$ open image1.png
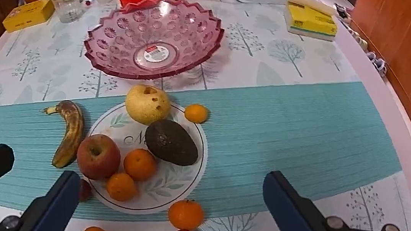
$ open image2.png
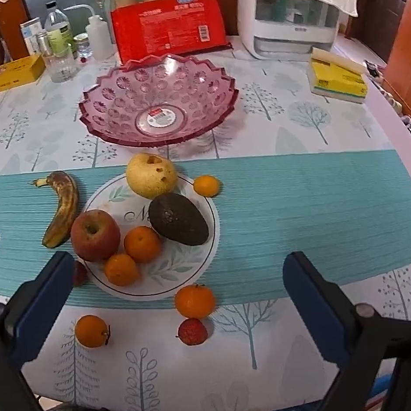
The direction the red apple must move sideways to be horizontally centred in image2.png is right.
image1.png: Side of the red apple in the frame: left.
